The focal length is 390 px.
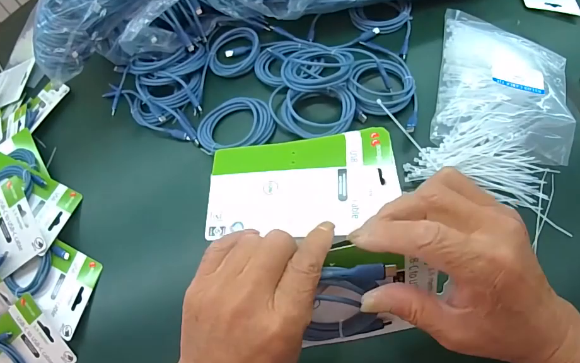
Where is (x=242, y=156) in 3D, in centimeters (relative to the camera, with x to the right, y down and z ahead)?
(-4.8, -2.6, 39.5)

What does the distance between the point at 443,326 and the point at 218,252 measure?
5.84 inches

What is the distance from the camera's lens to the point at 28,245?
0.390 meters

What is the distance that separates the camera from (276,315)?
205 millimetres

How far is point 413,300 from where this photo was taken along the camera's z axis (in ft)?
0.680

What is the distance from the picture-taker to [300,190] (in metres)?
0.368

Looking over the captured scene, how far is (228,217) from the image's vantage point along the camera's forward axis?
1.209ft

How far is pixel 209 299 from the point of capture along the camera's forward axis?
21.9 cm

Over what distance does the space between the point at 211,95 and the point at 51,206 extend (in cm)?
25.2

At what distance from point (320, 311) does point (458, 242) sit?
0.143 metres

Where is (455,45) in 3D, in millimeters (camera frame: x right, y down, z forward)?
(198, -178, 434)

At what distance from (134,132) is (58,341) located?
0.949 ft

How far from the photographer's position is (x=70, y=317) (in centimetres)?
37.6

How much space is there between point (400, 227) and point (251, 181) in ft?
0.681

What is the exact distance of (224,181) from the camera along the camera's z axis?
390 millimetres

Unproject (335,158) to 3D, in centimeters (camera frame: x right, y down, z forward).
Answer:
(4.4, -2.2, 37.6)

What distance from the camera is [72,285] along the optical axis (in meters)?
0.395

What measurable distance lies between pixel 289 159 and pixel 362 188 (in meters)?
0.078
